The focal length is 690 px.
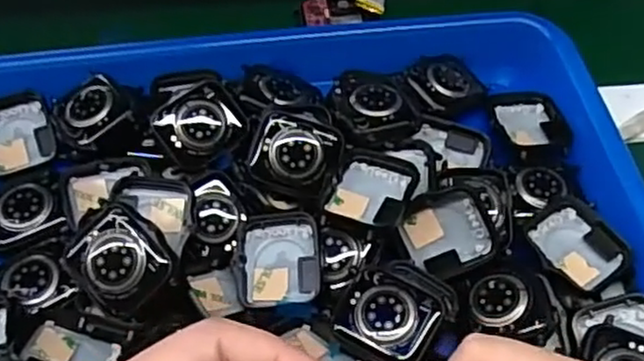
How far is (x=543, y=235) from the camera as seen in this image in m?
0.310

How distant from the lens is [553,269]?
0.296 metres

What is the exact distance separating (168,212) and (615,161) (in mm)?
208

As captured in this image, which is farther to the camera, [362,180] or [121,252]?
[362,180]

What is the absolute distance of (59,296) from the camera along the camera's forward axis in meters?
0.295

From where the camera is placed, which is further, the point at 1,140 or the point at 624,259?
the point at 1,140

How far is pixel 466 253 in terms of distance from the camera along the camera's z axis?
11.96 inches

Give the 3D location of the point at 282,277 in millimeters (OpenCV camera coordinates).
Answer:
(-17, 42, 299)

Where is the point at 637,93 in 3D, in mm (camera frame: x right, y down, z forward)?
(179, -50, 392)

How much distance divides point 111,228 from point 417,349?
130 millimetres

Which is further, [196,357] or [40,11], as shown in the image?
[40,11]

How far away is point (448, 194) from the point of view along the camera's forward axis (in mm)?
301

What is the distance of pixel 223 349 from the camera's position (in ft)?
0.672

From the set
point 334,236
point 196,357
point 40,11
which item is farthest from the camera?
point 40,11

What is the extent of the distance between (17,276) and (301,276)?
0.400 ft

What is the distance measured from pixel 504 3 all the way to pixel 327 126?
2069 mm

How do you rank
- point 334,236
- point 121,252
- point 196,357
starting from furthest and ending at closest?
point 334,236
point 121,252
point 196,357

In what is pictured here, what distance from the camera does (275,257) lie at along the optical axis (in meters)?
0.304

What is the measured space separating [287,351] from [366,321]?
7.0 centimetres

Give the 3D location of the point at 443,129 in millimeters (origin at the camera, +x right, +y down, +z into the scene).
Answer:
(60, -26, 343)

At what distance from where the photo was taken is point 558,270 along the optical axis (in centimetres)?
29.5

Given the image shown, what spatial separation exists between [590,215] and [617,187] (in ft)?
0.075

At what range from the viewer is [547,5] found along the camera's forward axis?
7.191 ft
